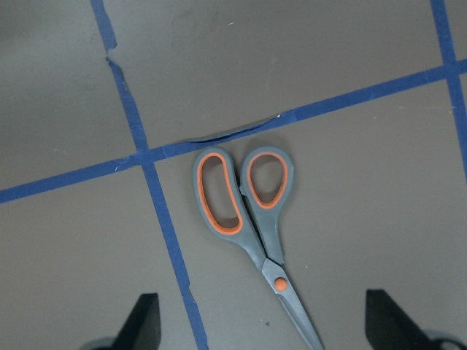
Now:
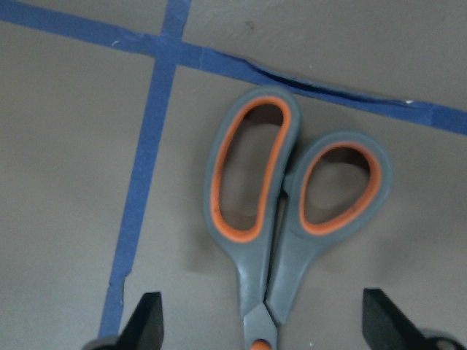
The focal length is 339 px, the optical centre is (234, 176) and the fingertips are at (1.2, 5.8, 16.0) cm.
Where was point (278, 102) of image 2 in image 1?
[214, 154]
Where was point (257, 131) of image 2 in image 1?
[212, 173]
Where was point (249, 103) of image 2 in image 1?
[200, 162]
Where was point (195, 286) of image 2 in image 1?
[227, 269]
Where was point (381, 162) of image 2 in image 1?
[281, 154]
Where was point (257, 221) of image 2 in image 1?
[238, 217]
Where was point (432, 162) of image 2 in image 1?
[308, 138]
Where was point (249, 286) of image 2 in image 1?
[254, 253]
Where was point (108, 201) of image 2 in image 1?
[157, 251]
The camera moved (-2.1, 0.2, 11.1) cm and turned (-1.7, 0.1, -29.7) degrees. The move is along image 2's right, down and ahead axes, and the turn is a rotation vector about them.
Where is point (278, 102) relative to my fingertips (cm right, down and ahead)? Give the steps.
In image 1: (214, 154)
Lens distortion: small
Without the rotation = (214, 154) rotated by (1.7, -0.1, 29.7) degrees = (229, 137)
Disparity in x = 229 - 278 = -49 px
Pixels from centre = 229 - 234 = -5 px
Depth = (focal length · move right - pixels from centre · move ahead) / disparity = (339 · (-2.1) - (-5) · 11.1) / (-49) = (-711.9 - (-55.5)) / (-49) = -656.4 / (-49) = 13.4 cm
Right of the camera = (x - centre x) · depth / focal length = (278 - 234) · 13.4 / 339 = 1.7 cm
Down from the camera = (y - centre y) · depth / focal length = (102 - 176) · 13.4 / 339 = -2.9 cm
From the fingertips = (right, down, depth) - fingertips = (1.7, -2.9, 13.4) - (1.2, 5.8, 16.0) = (0.5, -8.7, -2.6) cm
Is that point where the fingertips would close? no
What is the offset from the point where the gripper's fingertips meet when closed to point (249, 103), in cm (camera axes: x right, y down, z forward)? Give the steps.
In image 1: (200, 162)
Lens distortion: small, but the point shifts too little to triangulate reliably
Depth by eye ≈ 14.6 cm
Right of the camera = (x - centre x) · depth / focal length = (249 - 234) · 14.6 / 339 = 0.6 cm
Down from the camera = (y - centre y) · depth / focal length = (103 - 176) · 14.6 / 339 = -3.1 cm
From the fingertips = (right, down, depth) - fingertips = (0.6, -3.1, 14.6) - (1.2, 5.8, 16.0) = (-0.6, -8.9, -1.4) cm
Is that point where the fingertips would close? no
